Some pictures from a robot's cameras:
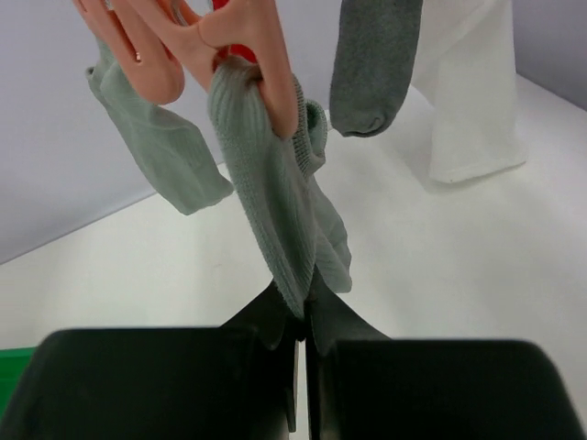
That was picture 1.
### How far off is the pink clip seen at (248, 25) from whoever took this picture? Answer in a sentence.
In this image, the depth of the pink clip seen at (248, 25) is roughly 7.4 cm.

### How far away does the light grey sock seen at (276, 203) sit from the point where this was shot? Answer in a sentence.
The depth of the light grey sock seen at (276, 203) is 9.6 cm.

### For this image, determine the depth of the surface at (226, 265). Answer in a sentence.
The distance from the camera to the surface at (226, 265) is 49.0 cm.

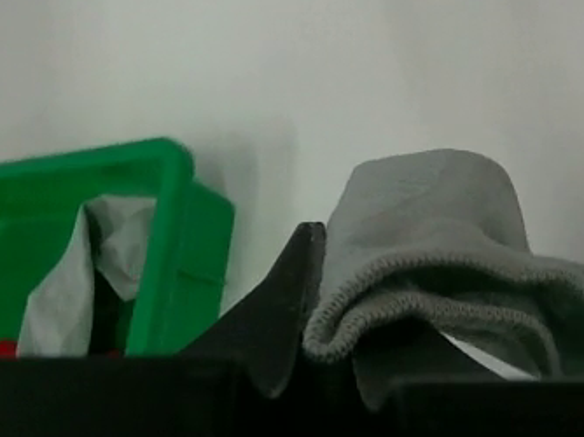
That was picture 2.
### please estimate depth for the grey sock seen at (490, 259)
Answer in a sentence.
The range from the camera to the grey sock seen at (490, 259) is 10.0 cm.

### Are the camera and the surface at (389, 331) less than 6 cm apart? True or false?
false

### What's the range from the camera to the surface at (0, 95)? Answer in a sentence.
The estimated depth of the surface at (0, 95) from the camera is 56.6 cm.

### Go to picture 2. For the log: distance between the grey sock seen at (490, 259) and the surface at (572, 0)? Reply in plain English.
Straight-line distance, the grey sock seen at (490, 259) to the surface at (572, 0): 24.6 cm.

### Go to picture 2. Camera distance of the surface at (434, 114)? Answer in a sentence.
The surface at (434, 114) sits 32.5 cm from the camera.

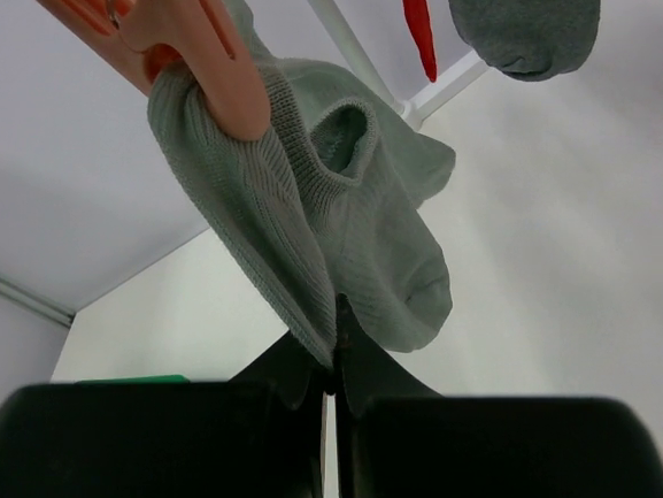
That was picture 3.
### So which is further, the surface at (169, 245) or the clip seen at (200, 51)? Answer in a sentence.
Between the surface at (169, 245) and the clip seen at (200, 51), the greater distance from the camera belongs to the surface at (169, 245).

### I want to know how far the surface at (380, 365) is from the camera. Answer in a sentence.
Looking through the camera, the surface at (380, 365) is about 8.9 cm away.

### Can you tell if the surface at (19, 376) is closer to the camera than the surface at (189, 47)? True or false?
false

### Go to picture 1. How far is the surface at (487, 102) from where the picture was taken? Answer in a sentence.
The scene depth at the surface at (487, 102) is 37.8 cm.

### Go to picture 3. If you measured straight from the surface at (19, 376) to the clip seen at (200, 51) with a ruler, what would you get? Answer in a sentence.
The Euclidean distance from the surface at (19, 376) to the clip seen at (200, 51) measures 96.6 cm.

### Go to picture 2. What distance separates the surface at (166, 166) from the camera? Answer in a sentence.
The surface at (166, 166) appears at a camera distance of 33.2 cm.

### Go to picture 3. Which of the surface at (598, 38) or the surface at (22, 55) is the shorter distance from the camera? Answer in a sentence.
When the surface at (598, 38) and the surface at (22, 55) are compared by distance to the camera, the closer is the surface at (598, 38).

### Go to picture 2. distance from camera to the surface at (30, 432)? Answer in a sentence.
In camera coordinates, the surface at (30, 432) has a depth of 3.4 cm.

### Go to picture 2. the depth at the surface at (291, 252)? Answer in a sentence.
As far as I can tell, the surface at (291, 252) is 12.9 cm from the camera.

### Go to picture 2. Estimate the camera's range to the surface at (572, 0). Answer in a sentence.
In camera coordinates, the surface at (572, 0) has a depth of 29.8 cm.

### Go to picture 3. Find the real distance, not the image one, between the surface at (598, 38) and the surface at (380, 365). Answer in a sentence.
From the surface at (598, 38) to the surface at (380, 365) it is 54.8 cm.

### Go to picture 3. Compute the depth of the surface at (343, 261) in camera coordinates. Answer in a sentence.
The camera is separated from the surface at (343, 261) by 13.2 cm.

